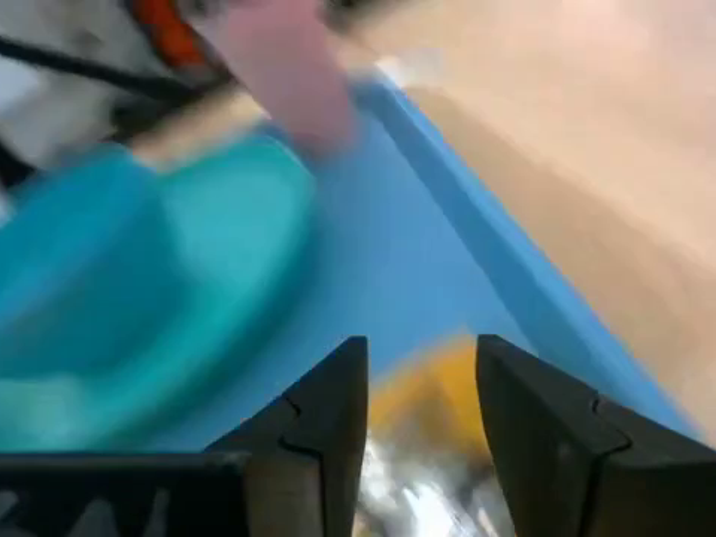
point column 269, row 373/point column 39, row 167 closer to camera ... Point column 269, row 373
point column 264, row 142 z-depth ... 34 centimeters
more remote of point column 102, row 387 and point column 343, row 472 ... Point column 102, row 387
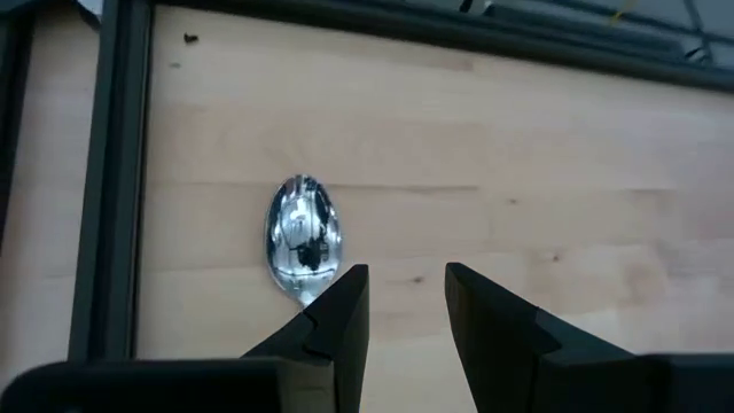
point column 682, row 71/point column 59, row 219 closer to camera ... Point column 59, row 219
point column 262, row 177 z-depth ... 22 centimeters
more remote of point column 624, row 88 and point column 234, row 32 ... Point column 624, row 88
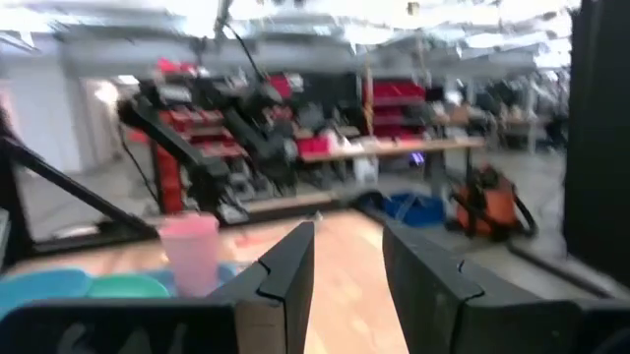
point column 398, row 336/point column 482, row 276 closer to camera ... Point column 482, row 276
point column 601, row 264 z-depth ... 190 centimeters
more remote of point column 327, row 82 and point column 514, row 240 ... Point column 327, row 82
